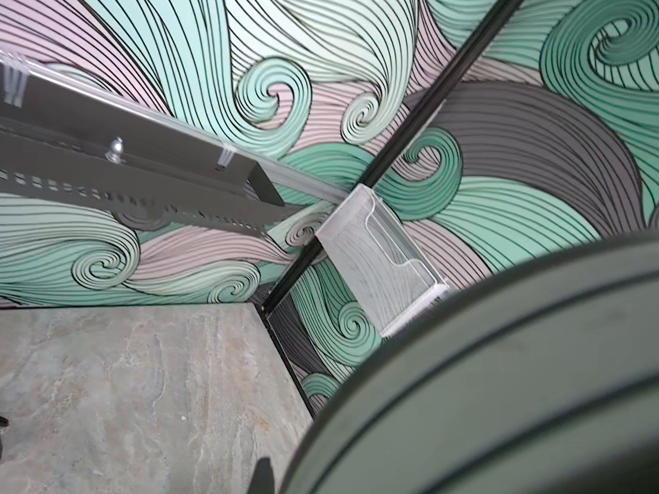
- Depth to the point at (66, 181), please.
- 31.9 centimetres
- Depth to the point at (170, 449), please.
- 53.6 centimetres
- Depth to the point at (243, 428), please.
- 66.1 centimetres
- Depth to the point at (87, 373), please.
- 52.7 centimetres
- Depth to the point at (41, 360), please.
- 49.4 centimetres
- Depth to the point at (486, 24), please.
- 73.2 centimetres
